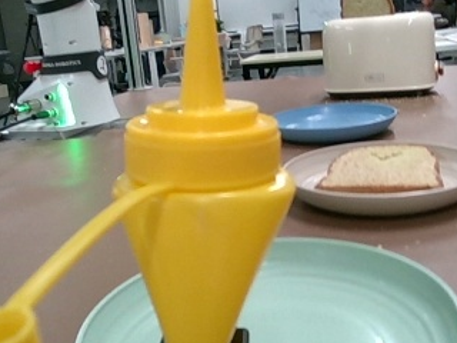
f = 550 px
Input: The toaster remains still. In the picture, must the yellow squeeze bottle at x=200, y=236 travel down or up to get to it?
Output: Up
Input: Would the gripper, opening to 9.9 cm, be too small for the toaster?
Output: Yes
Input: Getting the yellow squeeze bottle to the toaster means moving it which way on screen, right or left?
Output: Right
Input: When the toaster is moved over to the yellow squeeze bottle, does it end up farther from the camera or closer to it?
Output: Closer
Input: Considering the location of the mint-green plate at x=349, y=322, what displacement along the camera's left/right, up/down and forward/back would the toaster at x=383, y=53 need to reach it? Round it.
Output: Left by 22 cm, down by 31 cm and back by 81 cm
